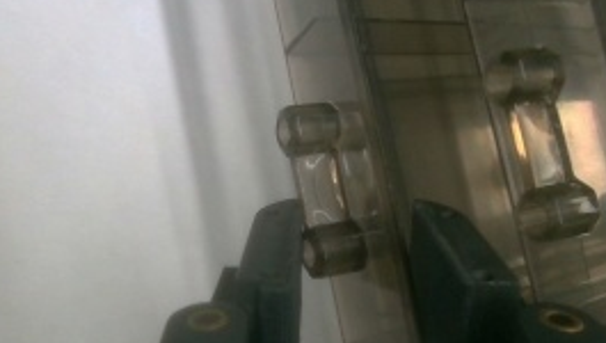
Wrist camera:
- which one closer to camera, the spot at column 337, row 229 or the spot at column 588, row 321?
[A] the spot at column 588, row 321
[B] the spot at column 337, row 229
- A
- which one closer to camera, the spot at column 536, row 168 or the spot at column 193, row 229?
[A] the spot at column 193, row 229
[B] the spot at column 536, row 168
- B
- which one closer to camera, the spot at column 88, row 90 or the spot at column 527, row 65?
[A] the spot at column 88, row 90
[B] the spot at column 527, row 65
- B
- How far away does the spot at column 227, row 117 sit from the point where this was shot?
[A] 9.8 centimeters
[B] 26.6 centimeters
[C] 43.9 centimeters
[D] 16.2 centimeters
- D
